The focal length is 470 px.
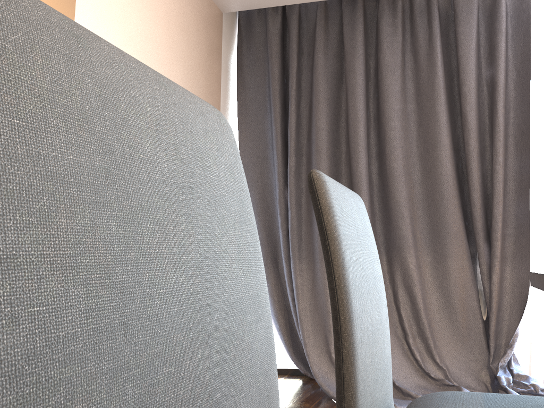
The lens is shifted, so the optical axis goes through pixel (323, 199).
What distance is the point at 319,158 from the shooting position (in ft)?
10.2

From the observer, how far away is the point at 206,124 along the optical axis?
0.46m

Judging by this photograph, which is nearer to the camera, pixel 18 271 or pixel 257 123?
pixel 18 271

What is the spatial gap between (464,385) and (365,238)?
2.16m

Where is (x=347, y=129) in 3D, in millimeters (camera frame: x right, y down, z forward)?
(168, -484, 3230)

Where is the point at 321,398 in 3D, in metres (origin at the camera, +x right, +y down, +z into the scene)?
(-0.01, 1.16, 2.72)

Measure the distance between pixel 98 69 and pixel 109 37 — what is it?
1989mm

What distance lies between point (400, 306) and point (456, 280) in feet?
1.27

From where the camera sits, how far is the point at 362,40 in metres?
3.20

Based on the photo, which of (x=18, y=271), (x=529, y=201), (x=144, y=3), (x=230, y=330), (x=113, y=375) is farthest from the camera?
(x=529, y=201)

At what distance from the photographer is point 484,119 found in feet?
10.2

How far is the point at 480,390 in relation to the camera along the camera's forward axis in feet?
9.13

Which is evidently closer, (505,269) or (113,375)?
(113,375)

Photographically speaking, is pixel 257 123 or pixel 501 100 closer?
pixel 501 100

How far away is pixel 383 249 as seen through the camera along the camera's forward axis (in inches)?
121

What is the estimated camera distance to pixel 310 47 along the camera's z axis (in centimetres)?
338

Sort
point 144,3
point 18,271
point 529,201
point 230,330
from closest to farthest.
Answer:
1. point 18,271
2. point 230,330
3. point 144,3
4. point 529,201

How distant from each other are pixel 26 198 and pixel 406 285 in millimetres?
2862

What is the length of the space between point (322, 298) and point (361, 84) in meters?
1.43

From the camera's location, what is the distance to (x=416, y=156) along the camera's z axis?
3137 mm

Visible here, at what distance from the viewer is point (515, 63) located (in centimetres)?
308

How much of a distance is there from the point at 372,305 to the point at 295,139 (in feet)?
7.78

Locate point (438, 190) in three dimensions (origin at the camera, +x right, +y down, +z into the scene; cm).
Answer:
(74, -5, 302)
